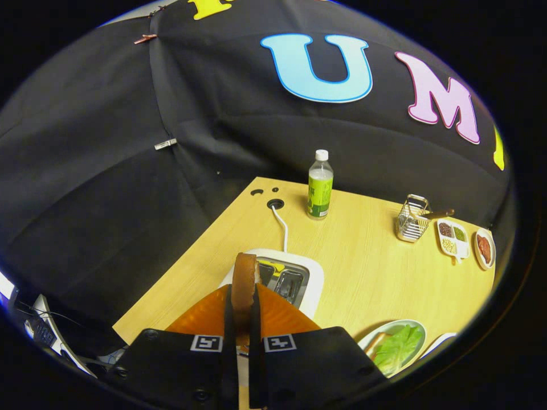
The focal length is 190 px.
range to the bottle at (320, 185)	46.4 cm
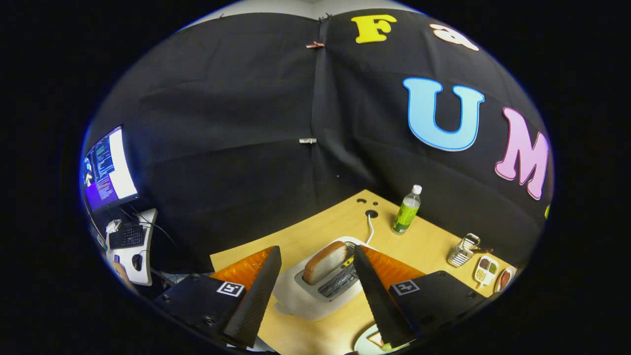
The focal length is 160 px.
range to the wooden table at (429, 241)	45.5 cm
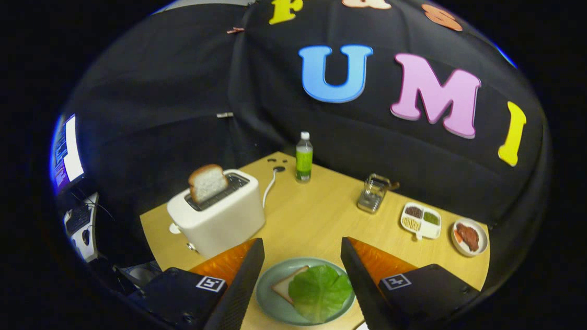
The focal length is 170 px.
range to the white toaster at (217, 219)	28.5 cm
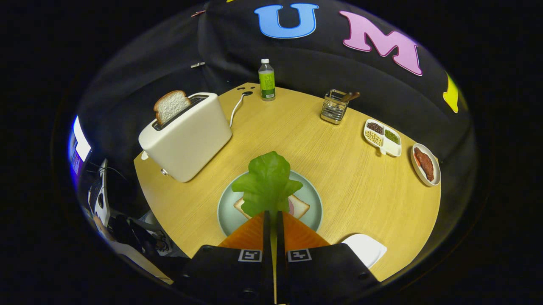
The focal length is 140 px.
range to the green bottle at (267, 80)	46.1 cm
